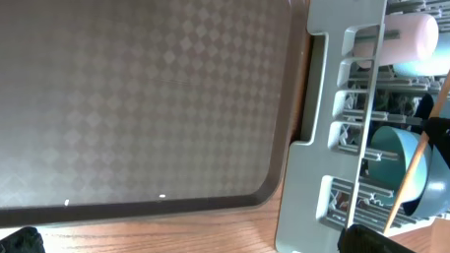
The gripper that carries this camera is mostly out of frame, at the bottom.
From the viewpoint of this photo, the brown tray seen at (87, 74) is 0.29 m away.
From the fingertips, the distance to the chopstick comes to 0.42 m.
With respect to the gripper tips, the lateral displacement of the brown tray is 0.09 m to the left.
